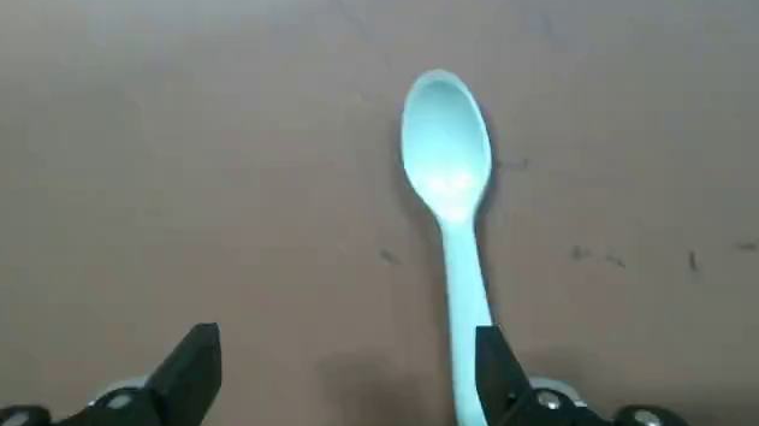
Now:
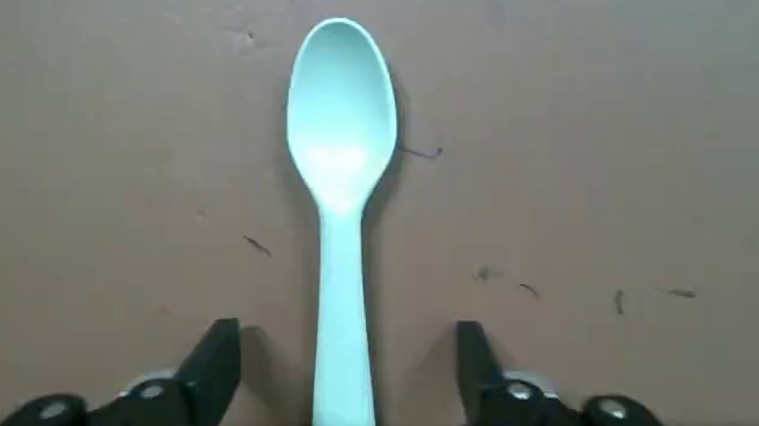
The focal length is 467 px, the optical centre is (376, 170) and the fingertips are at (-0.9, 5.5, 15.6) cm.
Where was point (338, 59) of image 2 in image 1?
[439, 106]
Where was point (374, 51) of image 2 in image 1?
[467, 94]
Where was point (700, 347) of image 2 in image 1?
out of view
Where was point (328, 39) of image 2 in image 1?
[430, 93]
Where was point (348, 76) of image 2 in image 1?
[447, 117]
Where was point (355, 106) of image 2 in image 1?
[456, 139]
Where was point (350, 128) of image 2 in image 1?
[455, 156]
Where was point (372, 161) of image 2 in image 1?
[475, 179]
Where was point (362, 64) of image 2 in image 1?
[457, 106]
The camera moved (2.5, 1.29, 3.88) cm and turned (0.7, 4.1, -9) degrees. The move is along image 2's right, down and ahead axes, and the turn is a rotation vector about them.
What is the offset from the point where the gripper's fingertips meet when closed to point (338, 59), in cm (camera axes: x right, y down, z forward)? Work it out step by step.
Same point in image 1: (439, 106)
Lens distortion: small
Corrected for the turn = (439, 106) rotated by (-0.7, -4.1, 9) degrees = (414, 120)
Shift in x = 414 − 338 = 76 px
Pixels from centre = 414 − 376 = 38 px
Depth = (focal length × move right − pixels from centre × move ahead) ÷ shift = (467 × 2.5 − 38 × 3.88) ÷ 76 = (1167.5 − 147.44) ÷ 76 = 1020.06 ÷ 76 = 13.4 cm
Right of the camera = (x − centre x) × depth ÷ focal length = (338 − 376) × 13.4 ÷ 467 = -1.1 cm
Down from the camera = (y − centre y) × depth ÷ focal length = (59 − 170) × 13.4 ÷ 467 = -3.2 cm
From the fingertips = (right, down, depth) − fingertips = (-1.1, -3.2, 13.4) − (-0.9, 5.5, 15.6) = (-0.2, -8.7, -2.2) cm
Would closing now pinch that exact spot? no
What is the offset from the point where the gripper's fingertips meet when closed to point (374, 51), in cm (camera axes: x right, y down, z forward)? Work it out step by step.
Same point in image 1: (467, 94)
Lens distortion: small
Corrected for the turn = (467, 94) rotated by (-0.7, -4.1, 9) degrees = (443, 113)
Shift in x = 443 − 374 = 69 px
Pixels from centre = 443 − 376 = 67 px
Depth = (focal length × move right − pixels from centre × move ahead) ÷ shift = (467 × 2.5 − 67 × 3.88) ÷ 69 = (1167.5 − 259.96) ÷ 69 = 907.54 ÷ 69 = 13.2 cm
Right of the camera = (x − centre x) × depth ÷ focal length = (374 − 376) × 13.2 ÷ 467 = -0.1 cm
Down from the camera = (y − centre y) × depth ÷ focal length = (51 − 170) × 13.2 ÷ 467 = -3.4 cm
From the fingertips = (right, down, depth) − fingertips = (-0.1, -3.4, 13.2) − (-0.9, 5.5, 15.6) = (0.8, -8.9, -2.4) cm
Would closing now pinch that exact spot? no
